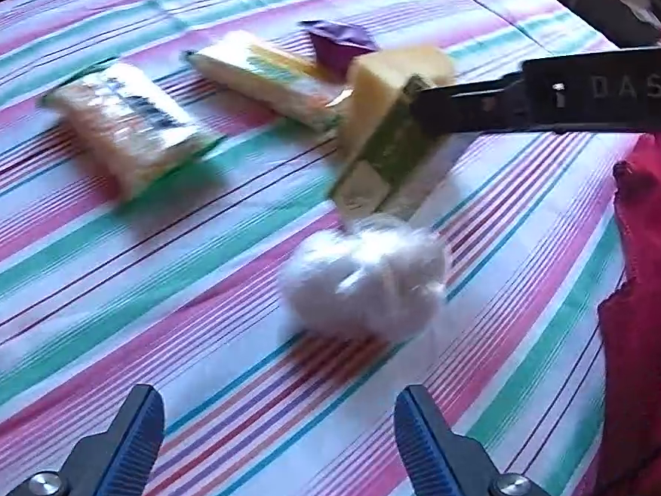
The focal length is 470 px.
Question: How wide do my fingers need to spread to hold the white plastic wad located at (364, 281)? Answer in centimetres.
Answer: Somewhere near 4.7 cm.

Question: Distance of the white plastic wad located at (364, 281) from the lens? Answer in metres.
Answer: Close to 0.167 m.

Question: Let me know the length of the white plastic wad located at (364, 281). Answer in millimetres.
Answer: It comes to about 66 mm.

